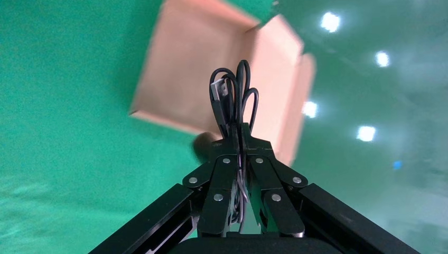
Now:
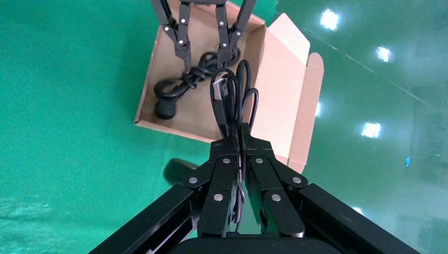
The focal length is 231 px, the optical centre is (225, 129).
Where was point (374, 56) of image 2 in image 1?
[370, 61]
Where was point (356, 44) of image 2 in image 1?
[353, 48]
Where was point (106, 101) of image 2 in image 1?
[104, 92]
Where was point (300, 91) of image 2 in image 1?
[291, 91]
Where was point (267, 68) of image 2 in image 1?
[259, 67]
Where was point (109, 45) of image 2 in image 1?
[109, 40]
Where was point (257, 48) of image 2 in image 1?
[249, 48]
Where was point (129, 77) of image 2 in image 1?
[127, 70]
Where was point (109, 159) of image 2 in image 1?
[105, 146]
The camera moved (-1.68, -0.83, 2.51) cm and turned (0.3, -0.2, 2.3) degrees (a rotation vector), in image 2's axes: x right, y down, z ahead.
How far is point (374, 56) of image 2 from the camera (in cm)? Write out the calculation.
In image 1: (370, 61)
Lens distortion: small
With the camera's turn undone = (370, 61) rotated by (-0.3, 0.2, -2.3) degrees = (368, 56)
Parallax in x = 368 - 374 = -6 px, too small to triangulate
Depth: about 131.4 cm
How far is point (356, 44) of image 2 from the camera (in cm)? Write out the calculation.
In image 1: (353, 48)
Lens distortion: small
With the camera's turn undone = (353, 48) rotated by (-0.3, 0.2, -2.3) degrees = (350, 44)
Parallax in x = 350 - 356 = -6 px, too small to triangulate
Depth: about 123.9 cm
